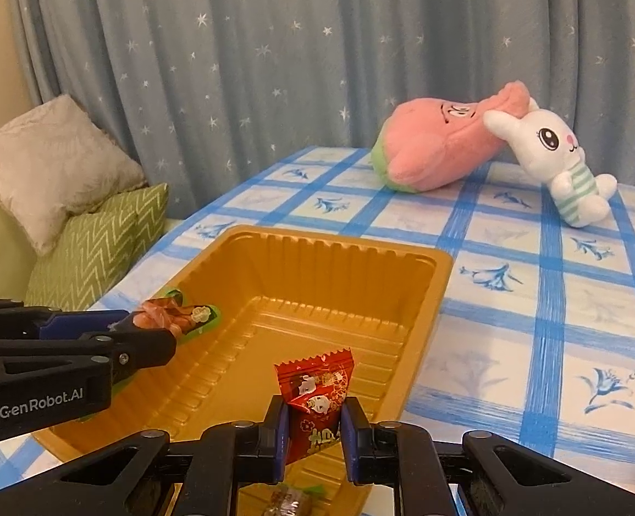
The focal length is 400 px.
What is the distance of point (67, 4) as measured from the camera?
0.923 metres

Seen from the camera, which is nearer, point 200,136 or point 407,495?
point 407,495

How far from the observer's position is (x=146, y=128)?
1087 mm

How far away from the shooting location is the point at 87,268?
2.722ft

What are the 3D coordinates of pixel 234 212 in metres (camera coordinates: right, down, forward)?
(-0.121, -0.068, 0.593)

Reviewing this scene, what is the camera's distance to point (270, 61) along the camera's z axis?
83.3cm

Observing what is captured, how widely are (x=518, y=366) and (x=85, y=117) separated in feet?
4.365

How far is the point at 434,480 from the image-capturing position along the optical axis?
0.066m

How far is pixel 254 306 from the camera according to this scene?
1.305ft

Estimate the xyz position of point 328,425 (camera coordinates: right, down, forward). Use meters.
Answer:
(0.004, 0.056, 0.130)

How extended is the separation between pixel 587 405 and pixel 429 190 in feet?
1.325

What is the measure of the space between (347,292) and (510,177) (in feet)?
1.399

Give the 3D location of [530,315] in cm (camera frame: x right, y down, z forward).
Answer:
(19.5, 4.7, 33.7)

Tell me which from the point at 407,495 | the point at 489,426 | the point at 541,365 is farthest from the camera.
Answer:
the point at 541,365

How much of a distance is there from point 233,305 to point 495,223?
333 mm

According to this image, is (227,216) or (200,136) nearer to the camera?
(227,216)

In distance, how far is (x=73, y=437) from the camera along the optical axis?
21.8cm

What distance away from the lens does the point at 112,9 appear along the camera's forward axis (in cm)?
89.5

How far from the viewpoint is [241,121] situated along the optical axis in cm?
95.6

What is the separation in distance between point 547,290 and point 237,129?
0.814 metres

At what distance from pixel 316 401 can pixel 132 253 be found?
927 millimetres

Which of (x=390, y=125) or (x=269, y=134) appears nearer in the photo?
(x=390, y=125)

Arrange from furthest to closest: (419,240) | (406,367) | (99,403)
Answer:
(419,240), (406,367), (99,403)
